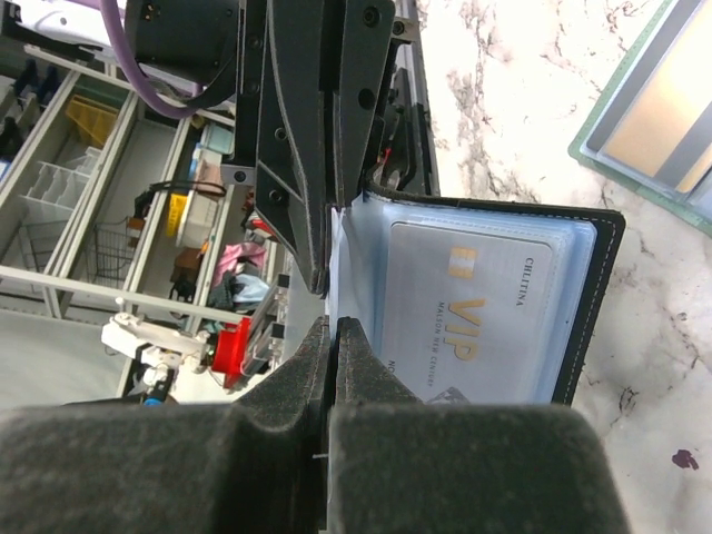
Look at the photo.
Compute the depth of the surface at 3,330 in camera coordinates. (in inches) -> 90.0 inches
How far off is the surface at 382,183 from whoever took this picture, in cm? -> 54.2 centimetres
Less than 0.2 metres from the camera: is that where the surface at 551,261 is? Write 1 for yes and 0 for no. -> 1
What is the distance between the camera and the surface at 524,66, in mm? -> 348 millimetres
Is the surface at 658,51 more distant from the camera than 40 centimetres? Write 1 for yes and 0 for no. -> 0
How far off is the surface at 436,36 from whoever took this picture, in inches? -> 20.7 inches
